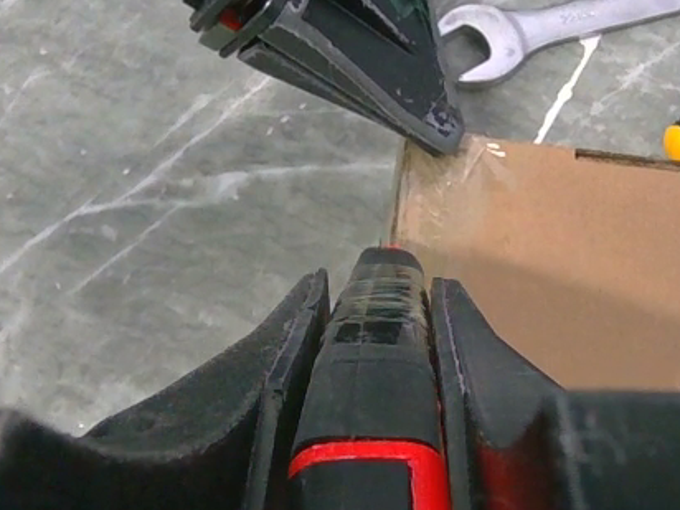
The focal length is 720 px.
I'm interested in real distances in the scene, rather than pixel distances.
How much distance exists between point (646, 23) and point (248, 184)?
0.211 m

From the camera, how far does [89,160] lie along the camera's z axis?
338mm

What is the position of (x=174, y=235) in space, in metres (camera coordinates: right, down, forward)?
(-0.072, -0.009, 0.326)

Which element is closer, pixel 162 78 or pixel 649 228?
pixel 649 228

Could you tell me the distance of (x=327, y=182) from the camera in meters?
0.327

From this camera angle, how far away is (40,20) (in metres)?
0.361

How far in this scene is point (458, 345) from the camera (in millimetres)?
104

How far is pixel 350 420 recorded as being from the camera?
0.087m

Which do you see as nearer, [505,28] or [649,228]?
[649,228]

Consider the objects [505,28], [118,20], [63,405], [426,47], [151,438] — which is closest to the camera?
[151,438]

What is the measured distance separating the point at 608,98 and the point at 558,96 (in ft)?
0.078

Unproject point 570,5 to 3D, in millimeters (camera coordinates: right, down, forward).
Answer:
(114, -123, 337)

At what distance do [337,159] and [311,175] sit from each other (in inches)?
0.56

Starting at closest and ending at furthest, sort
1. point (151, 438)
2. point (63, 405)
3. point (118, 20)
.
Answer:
1. point (151, 438)
2. point (63, 405)
3. point (118, 20)

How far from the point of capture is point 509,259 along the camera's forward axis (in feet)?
0.808

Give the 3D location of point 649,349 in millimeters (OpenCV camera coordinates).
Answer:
(104, 32, 234)

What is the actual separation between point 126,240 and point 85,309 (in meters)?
0.034

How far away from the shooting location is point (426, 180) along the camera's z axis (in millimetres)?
257

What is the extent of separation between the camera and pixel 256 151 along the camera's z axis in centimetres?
33.3

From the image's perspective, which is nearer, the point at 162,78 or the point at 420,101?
the point at 420,101

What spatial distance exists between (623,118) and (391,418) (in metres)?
0.282

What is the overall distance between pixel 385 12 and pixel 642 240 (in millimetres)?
120

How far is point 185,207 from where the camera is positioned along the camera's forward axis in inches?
12.95
